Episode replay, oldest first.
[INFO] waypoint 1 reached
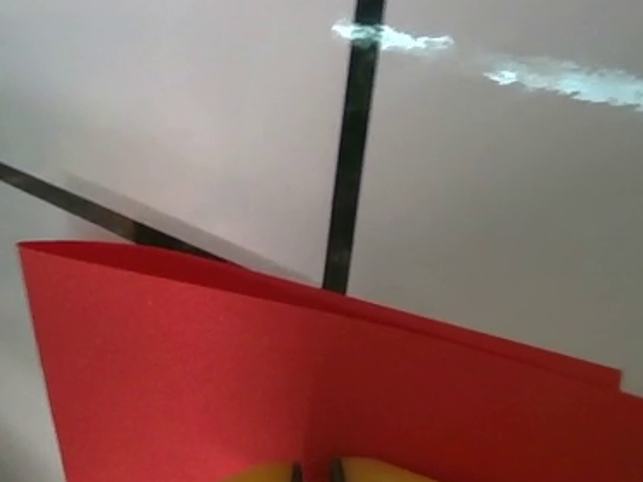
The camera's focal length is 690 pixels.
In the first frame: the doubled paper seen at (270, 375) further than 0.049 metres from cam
Yes

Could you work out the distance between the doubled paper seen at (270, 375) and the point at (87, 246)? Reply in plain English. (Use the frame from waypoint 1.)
A straight line from the doubled paper seen at (270, 375) to the point at (87, 246) would be 0.040 metres long.

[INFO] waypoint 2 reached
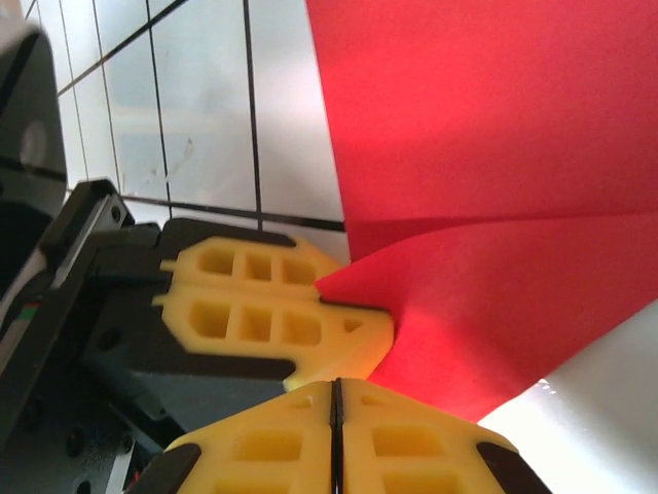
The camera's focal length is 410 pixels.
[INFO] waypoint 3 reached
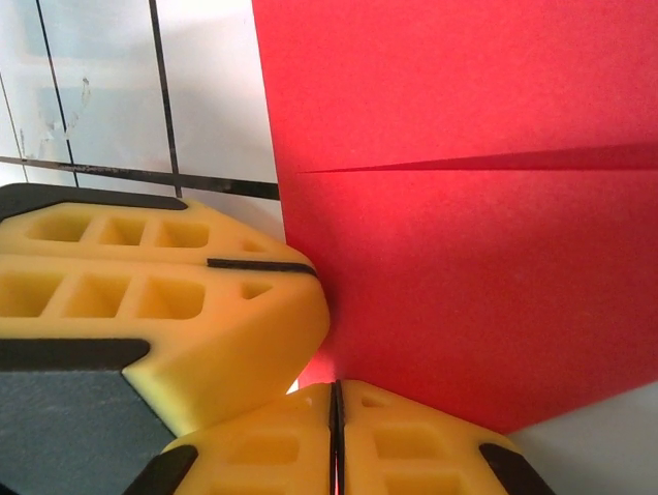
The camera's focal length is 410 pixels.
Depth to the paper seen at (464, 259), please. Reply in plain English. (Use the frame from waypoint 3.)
Along the camera's viewing axis, the paper seen at (464, 259) is 0.065 metres out.

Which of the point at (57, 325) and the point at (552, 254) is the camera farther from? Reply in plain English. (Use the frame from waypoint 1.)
Between the point at (57, 325) and the point at (552, 254), the more distant from the lens is the point at (57, 325).

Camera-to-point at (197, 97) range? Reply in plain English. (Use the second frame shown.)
From the lens, the point at (197, 97) is about 0.197 metres away.

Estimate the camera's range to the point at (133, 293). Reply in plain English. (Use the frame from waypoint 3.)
The point at (133, 293) lies at roughly 0.069 metres from the camera.

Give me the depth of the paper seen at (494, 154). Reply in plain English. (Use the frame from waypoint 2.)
The paper seen at (494, 154) has a depth from the camera of 0.093 metres.

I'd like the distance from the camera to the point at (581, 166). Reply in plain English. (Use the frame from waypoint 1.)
The point at (581, 166) appears at a camera distance of 0.066 metres.

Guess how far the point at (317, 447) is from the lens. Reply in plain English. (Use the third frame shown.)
From the lens, the point at (317, 447) is about 0.063 metres away.

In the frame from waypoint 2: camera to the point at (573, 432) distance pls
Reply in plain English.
In camera coordinates, the point at (573, 432) has a depth of 0.091 metres.

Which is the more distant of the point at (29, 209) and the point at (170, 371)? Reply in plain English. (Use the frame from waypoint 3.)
From the camera's viewpoint, the farther of the point at (29, 209) and the point at (170, 371) is the point at (29, 209).

